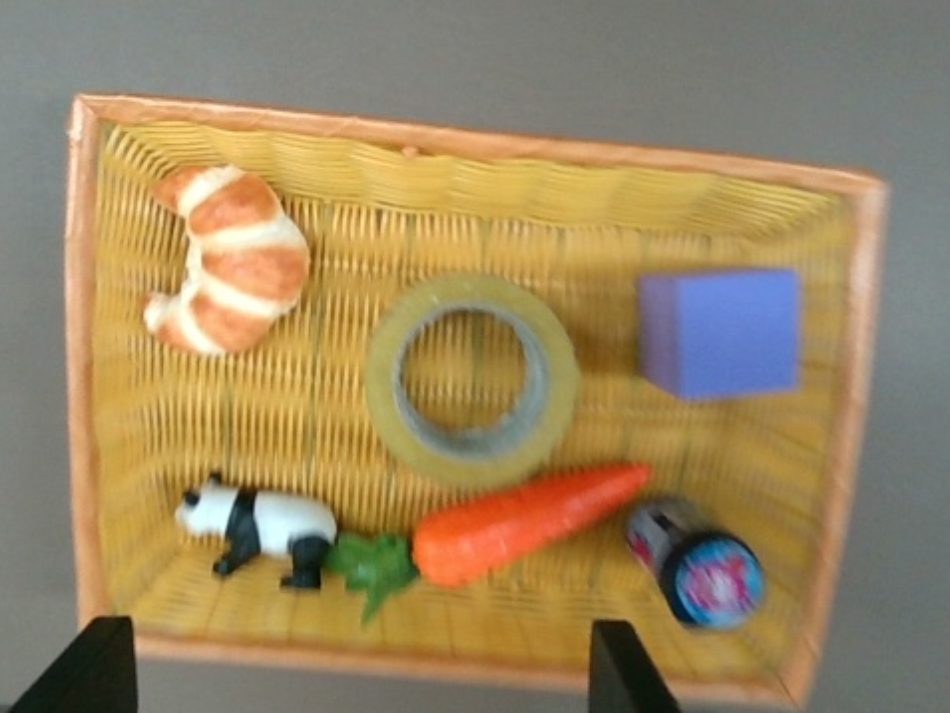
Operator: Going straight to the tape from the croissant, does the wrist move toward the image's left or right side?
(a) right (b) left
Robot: (a)
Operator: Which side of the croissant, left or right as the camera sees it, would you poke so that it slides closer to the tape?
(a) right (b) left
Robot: (b)
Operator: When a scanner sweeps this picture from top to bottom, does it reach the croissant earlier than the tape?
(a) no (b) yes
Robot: (b)
